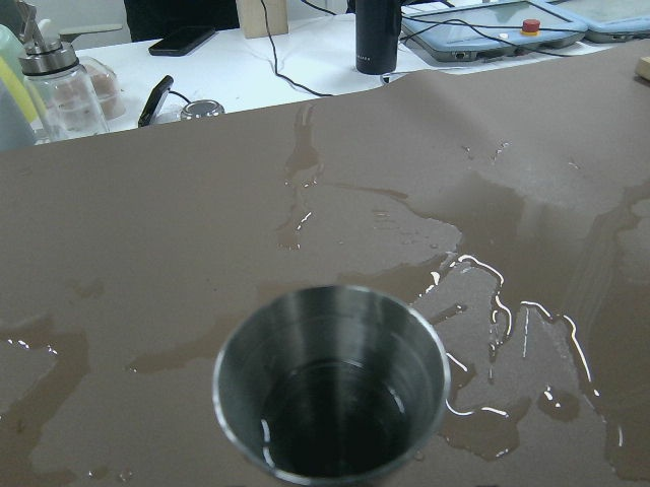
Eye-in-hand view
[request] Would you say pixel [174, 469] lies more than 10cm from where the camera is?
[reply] yes
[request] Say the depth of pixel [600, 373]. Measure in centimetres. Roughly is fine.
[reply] 22cm
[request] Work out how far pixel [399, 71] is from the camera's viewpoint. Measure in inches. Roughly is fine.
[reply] 32in
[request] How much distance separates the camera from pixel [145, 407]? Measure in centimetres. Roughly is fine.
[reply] 22cm
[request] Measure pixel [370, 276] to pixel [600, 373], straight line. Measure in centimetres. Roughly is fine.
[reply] 13cm
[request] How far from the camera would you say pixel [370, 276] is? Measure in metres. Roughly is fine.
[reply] 0.28m
